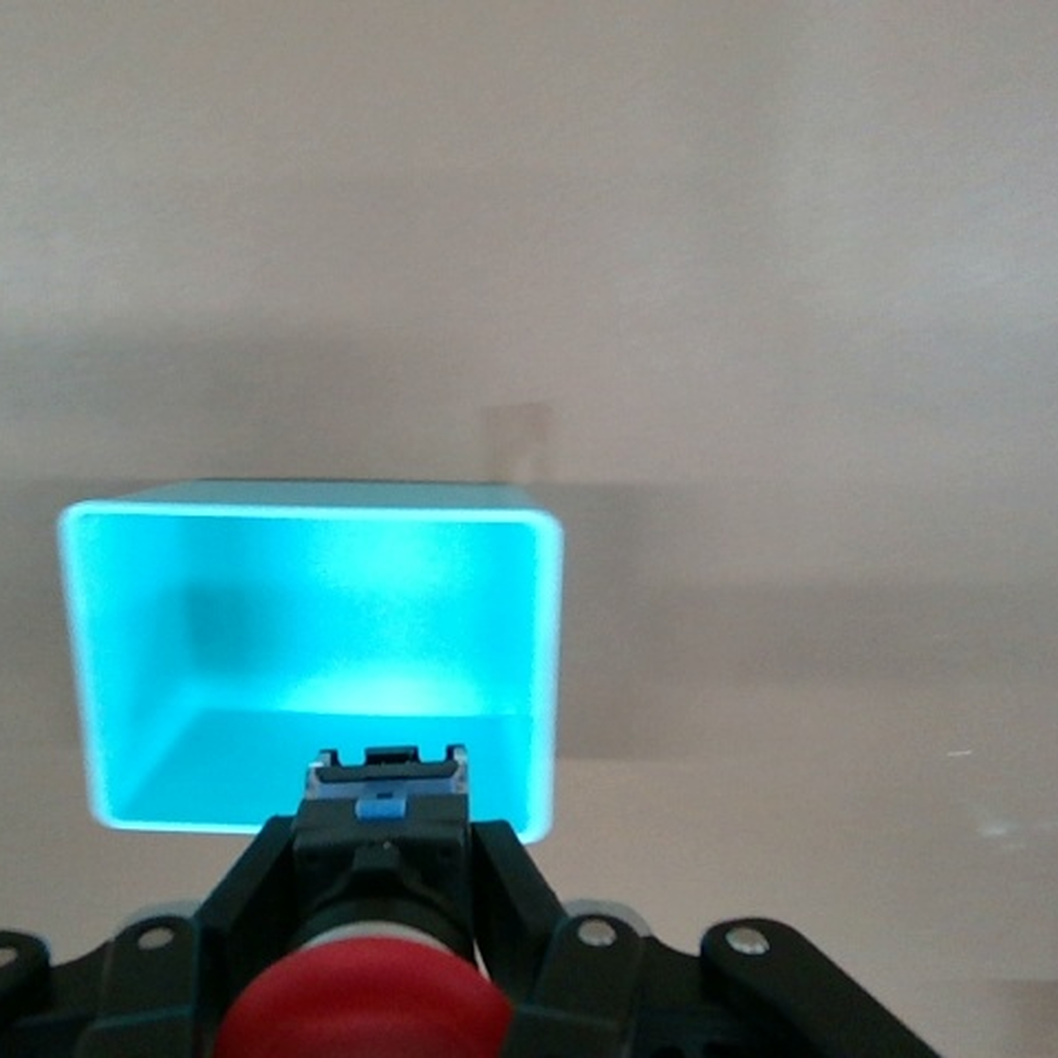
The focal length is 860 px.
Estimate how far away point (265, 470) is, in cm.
31.9
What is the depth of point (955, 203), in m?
0.28
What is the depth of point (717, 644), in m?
0.33
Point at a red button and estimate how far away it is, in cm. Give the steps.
Location: (362, 1003)
Edges: (241, 995), (503, 995)
Apparent size = 503 − 241 = 262 px
Actual size ≈ 3.3 cm
Distance = focal length × actual size / apparent size = 860 × 3.3 / 262 = 10.8 cm
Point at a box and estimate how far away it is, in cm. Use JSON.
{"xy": [307, 618], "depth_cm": 33.5}
